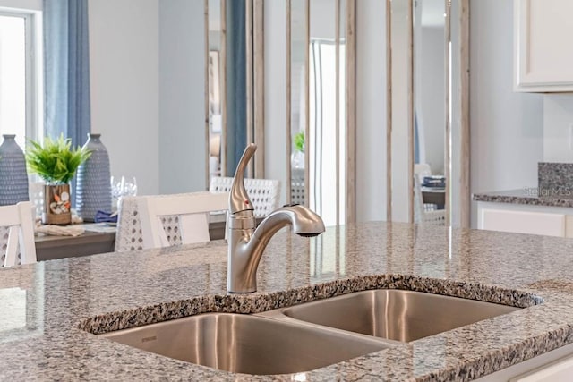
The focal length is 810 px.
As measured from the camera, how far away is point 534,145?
4.27 metres

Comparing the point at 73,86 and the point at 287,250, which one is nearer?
the point at 287,250

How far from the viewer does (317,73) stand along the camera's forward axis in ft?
16.9

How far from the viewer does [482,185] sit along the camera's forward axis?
448 centimetres

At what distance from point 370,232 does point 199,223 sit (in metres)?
0.57

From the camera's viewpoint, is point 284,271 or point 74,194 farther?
point 74,194

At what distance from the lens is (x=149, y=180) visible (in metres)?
6.54

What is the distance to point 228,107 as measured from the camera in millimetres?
5730

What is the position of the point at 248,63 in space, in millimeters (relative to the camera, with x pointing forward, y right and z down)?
(5629, -265, -886)

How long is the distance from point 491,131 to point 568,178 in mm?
548

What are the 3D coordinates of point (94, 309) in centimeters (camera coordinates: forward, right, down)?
(141, -34, 21)

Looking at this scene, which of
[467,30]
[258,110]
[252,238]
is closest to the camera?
[252,238]

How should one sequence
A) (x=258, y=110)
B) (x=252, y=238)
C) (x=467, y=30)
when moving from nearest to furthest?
1. (x=252, y=238)
2. (x=467, y=30)
3. (x=258, y=110)

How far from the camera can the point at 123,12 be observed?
20.8 ft

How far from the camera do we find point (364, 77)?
500 centimetres

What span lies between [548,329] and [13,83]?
17.8ft

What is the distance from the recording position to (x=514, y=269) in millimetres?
1776

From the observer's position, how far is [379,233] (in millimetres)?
2422

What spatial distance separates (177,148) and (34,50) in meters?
1.29

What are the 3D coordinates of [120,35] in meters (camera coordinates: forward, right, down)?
(6.33, -1.30, -1.22)

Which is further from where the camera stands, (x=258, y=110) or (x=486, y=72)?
(x=258, y=110)

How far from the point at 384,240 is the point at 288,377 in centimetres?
127

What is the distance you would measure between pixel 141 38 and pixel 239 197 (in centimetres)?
512
